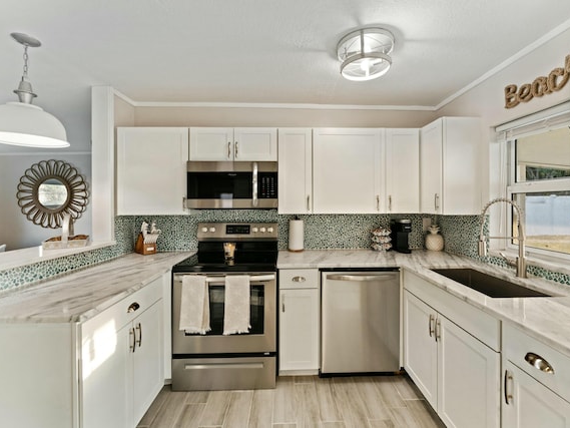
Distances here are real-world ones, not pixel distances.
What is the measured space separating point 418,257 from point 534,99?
53.8 inches

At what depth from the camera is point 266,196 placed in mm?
2686

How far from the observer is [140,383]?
1866mm

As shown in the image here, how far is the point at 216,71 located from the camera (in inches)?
88.4

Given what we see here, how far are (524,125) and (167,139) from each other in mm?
2737

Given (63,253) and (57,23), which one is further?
(63,253)

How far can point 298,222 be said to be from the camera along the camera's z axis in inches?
113

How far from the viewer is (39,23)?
1662 millimetres

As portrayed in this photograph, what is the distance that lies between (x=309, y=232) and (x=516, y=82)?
1.98 metres

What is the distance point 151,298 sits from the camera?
2.04 m

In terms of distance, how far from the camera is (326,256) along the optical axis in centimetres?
266

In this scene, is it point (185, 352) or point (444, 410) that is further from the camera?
point (185, 352)

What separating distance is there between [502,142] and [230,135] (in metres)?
2.17

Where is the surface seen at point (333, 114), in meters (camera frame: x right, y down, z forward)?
(0.48, -0.99, 3.00)

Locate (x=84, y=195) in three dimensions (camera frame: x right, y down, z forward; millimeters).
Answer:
(-3355, -304, 5179)

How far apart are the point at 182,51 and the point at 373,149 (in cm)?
171

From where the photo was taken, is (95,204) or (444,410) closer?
(444,410)

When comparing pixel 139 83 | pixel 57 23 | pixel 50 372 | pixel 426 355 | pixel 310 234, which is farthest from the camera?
pixel 310 234

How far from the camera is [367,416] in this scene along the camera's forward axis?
1970 mm

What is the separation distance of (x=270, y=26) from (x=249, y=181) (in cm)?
128

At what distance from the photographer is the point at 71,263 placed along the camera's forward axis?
83.0 inches

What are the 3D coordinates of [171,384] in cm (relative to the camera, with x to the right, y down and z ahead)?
(-85, 128, 231)

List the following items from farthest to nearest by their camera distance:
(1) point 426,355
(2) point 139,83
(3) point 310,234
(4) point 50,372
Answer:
(3) point 310,234 → (2) point 139,83 → (1) point 426,355 → (4) point 50,372
